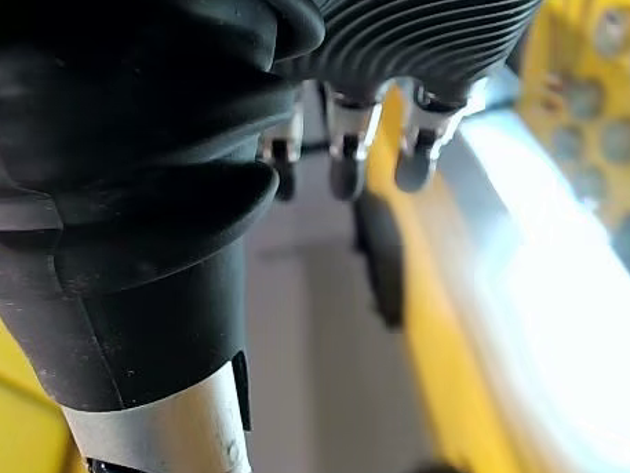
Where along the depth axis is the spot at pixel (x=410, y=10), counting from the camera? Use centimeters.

~9.8 centimeters

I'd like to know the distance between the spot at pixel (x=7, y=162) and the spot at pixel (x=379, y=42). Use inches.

~3.5 inches

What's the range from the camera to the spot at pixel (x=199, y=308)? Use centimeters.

~7.7 centimeters

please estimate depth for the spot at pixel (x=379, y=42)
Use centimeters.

~10.8 centimeters

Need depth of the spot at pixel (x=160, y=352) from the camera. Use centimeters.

~7.8 centimeters

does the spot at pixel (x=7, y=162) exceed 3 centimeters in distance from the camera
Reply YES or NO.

YES

